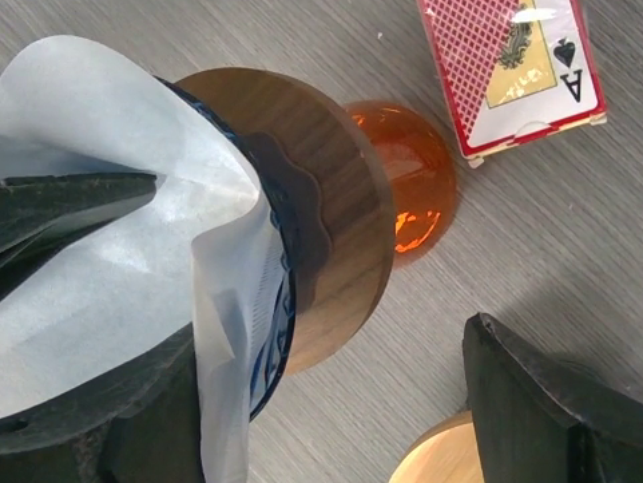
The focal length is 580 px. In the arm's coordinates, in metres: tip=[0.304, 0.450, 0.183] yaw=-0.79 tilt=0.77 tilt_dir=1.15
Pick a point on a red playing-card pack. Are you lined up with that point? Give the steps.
Red playing-card pack: at (500, 10)
Going straight down, the gripper lands at: (380, 300)
Error right in the picture ≈ 0.020 m
Error up in the picture ≈ 0.107 m
Picture right, in the arm's axes = (cos(yaw), sin(yaw)) = (cos(-0.79), sin(-0.79)) = (0.704, -0.710)
Picture up, in the arm's axes = (-sin(yaw), cos(yaw)) = (0.710, 0.704)
Move = error right * picture right + error up * picture up = 0.020 * (0.704, -0.710) + 0.107 * (0.710, 0.704) = (0.090, 0.061) m
New position = tip + move = (0.304, 0.450) + (0.090, 0.061) = (0.394, 0.511) m
Length of the move = sqrt(0.090^2 + 0.061^2) = 0.109 m
Lined up (within 0.02 m)? 0.109 >= 0.02, so no
